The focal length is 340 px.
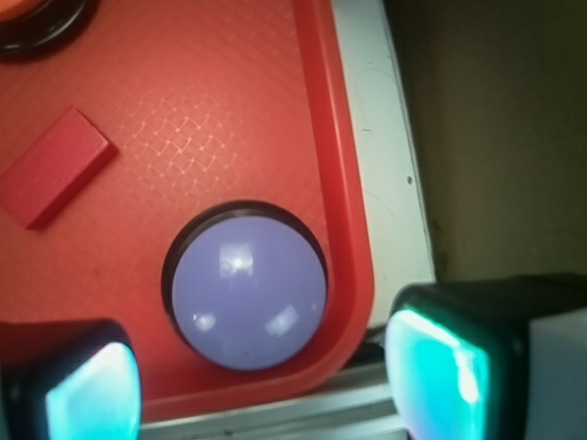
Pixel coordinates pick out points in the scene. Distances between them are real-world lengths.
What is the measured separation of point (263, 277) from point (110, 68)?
0.14 meters

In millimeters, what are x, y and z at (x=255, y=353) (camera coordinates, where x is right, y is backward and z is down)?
(-17, -151, 60)

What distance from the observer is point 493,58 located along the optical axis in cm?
15.4

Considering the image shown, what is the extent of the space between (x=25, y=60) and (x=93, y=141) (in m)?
0.07

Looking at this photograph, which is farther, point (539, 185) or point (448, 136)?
point (448, 136)

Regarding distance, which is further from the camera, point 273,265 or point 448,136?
point 448,136

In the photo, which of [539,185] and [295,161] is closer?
[539,185]

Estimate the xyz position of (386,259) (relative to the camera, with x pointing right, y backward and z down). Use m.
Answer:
(0.054, -0.200, 0.023)

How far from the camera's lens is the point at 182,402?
163 millimetres

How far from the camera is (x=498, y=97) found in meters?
0.16

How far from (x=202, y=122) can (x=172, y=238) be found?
0.07 m

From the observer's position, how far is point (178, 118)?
176mm

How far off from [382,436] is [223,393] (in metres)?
0.10

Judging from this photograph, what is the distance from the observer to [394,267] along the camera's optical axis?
202 mm

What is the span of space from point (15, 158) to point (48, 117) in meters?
0.03

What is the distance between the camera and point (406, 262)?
0.668 ft

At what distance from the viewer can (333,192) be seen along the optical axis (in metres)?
0.18

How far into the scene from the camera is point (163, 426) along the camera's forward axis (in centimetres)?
16.4

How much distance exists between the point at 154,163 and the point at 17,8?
0.318 ft

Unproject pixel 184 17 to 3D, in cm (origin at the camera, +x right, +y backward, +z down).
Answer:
(-6.0, -17.7, -11.2)

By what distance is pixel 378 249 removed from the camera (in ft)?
0.66
